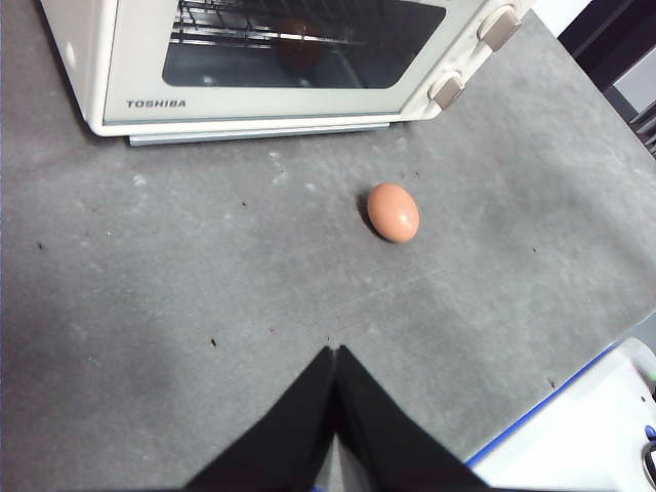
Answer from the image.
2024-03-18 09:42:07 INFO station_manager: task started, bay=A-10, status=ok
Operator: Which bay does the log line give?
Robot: The log line gives the bay as A-10.
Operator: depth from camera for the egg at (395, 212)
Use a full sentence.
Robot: The egg at (395, 212) has a depth from the camera of 42.9 cm.
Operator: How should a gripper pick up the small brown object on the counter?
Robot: Close on it slowly and gently, since it looks like an egg and could crack or roll away.
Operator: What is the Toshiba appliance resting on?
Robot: A grey countertop
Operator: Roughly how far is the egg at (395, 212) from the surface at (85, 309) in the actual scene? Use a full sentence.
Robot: A straight line from the egg at (395, 212) to the surface at (85, 309) would be 26.1 cm long.
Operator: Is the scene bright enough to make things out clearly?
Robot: Yes, the light is even and most things are easy to see.
